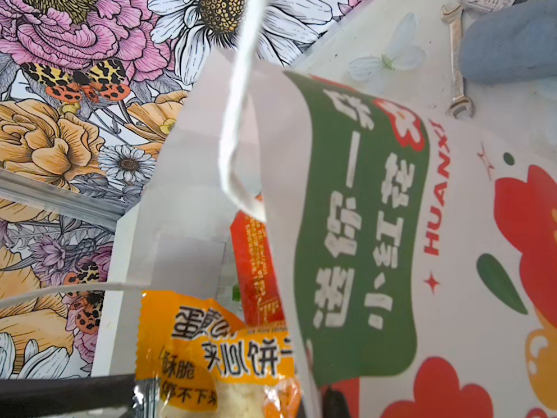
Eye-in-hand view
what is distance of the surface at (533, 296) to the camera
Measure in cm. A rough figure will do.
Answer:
13 centimetres
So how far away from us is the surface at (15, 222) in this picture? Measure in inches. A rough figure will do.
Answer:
35 inches
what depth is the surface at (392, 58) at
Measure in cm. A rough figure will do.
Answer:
45 centimetres
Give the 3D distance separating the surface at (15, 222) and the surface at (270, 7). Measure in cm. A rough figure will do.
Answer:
70 centimetres
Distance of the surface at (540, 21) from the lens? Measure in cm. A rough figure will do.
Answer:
29 centimetres
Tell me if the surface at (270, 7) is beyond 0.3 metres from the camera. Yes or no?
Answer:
yes
